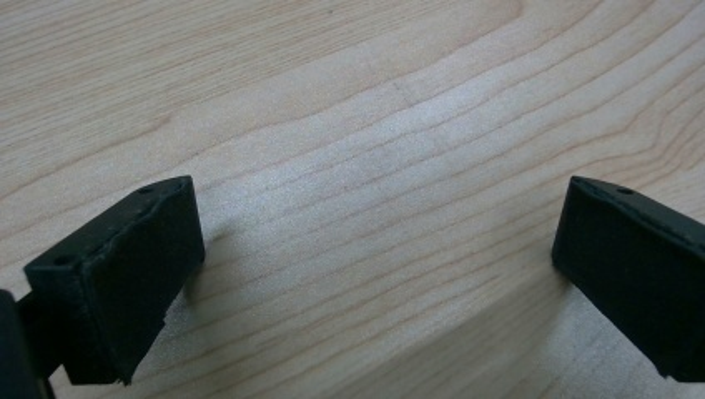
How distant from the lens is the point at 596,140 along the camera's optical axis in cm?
11.0

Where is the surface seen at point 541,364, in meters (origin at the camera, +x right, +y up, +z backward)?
(0.045, -0.040, -0.086)

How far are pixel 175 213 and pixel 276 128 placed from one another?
0.149 feet

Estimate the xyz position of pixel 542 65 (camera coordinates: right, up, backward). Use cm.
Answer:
(6.4, 4.5, -12.1)

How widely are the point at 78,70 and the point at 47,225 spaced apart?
54 mm

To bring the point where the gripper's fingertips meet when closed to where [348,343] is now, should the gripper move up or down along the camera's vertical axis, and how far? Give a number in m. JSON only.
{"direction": "down", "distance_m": 0.033}

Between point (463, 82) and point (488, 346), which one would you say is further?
point (463, 82)

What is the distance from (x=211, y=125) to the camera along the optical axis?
111mm

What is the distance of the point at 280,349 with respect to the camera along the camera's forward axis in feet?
0.288

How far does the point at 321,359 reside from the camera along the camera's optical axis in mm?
87

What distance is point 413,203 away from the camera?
0.334 ft

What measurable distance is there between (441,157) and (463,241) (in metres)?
0.026

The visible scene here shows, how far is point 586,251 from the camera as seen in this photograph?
0.075 metres

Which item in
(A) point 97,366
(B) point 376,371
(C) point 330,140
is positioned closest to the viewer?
(A) point 97,366

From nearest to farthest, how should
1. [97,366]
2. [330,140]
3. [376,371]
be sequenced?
[97,366] → [376,371] → [330,140]

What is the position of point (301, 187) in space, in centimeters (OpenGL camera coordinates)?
(-1.5, 0.4, -10.4)

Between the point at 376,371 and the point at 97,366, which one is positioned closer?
the point at 97,366

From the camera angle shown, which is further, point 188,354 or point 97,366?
point 188,354

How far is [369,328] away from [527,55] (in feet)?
0.339

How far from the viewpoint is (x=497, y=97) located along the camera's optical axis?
11.6 cm

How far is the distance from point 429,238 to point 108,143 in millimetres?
99

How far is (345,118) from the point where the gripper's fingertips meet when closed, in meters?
0.030

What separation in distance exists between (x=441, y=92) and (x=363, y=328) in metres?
0.076

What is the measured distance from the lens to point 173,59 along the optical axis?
0.121m

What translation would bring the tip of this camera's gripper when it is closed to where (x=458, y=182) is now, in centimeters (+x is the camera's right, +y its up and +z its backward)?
(2.1, 0.7, 0.7)

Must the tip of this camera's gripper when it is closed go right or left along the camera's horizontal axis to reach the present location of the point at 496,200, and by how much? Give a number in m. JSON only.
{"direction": "right", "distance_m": 0.031}

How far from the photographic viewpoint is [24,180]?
0.104 meters
